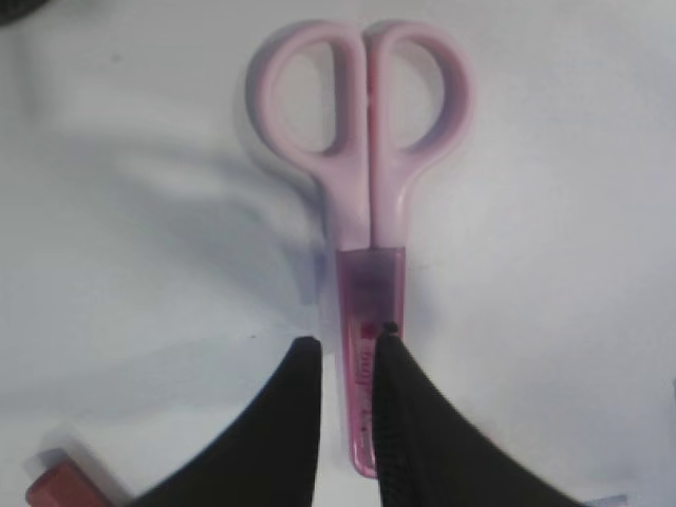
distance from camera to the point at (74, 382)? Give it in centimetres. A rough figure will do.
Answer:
About 14cm
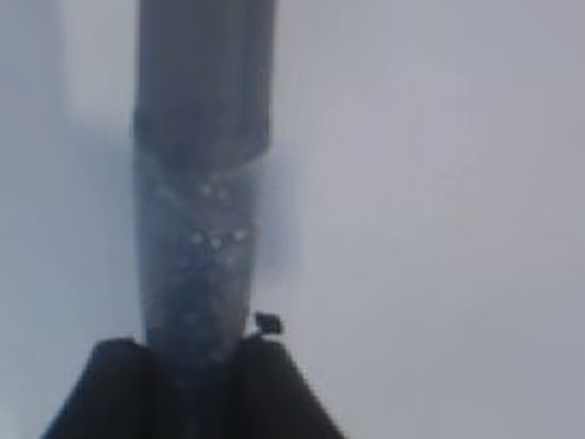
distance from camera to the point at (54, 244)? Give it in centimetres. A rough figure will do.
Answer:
About 17cm
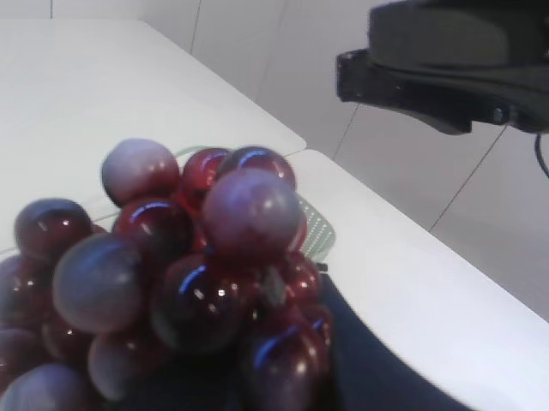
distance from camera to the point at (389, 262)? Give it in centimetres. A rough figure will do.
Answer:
About 64cm
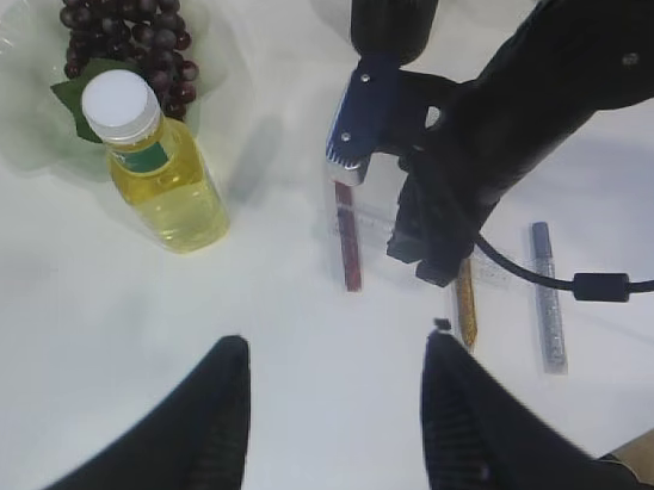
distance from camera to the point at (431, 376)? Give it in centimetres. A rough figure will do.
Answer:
About 11cm
